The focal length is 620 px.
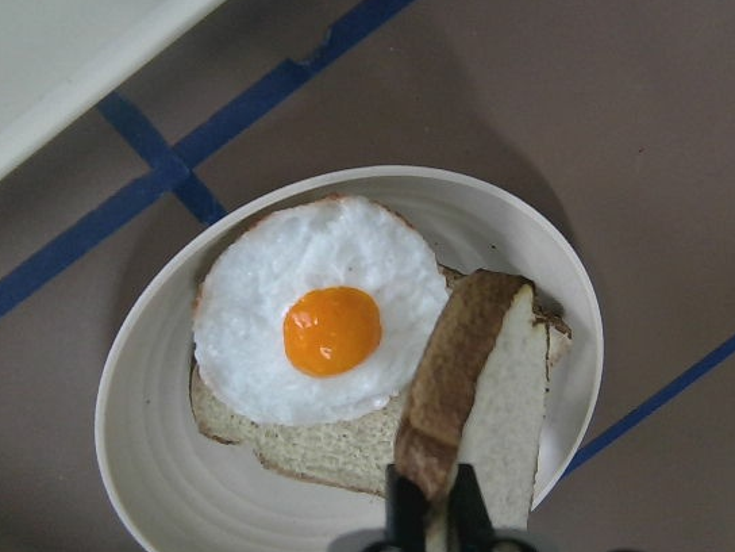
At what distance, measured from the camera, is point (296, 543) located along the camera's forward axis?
0.278m

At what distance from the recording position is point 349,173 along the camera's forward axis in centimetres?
18.9

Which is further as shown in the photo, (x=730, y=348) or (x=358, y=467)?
(x=730, y=348)

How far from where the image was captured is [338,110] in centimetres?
21.7

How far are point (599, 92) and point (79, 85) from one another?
0.184 m

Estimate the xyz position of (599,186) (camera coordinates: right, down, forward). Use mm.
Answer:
(96, -37, 257)

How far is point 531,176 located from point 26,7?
180 millimetres

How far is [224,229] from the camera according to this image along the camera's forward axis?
7.63 inches

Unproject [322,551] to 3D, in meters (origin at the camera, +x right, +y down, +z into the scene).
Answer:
(-0.020, 0.124, 0.283)

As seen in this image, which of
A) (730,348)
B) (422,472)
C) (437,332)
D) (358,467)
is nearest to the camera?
(422,472)

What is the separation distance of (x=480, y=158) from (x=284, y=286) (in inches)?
3.57

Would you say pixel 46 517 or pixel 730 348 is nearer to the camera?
pixel 46 517

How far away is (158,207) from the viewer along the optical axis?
21.5 centimetres

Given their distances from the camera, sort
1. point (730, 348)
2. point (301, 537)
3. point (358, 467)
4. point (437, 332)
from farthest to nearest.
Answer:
1. point (730, 348)
2. point (301, 537)
3. point (358, 467)
4. point (437, 332)

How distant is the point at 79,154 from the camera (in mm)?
202

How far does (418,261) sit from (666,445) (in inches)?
8.27

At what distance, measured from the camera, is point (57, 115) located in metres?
0.190

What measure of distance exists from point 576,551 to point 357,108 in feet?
0.913

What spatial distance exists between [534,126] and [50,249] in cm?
17.9

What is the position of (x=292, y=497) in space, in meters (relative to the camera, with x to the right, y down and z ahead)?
(-0.033, 0.097, 0.276)

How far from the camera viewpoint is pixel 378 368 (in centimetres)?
22.6

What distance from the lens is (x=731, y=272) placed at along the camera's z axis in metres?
0.295

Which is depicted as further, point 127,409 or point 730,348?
point 730,348
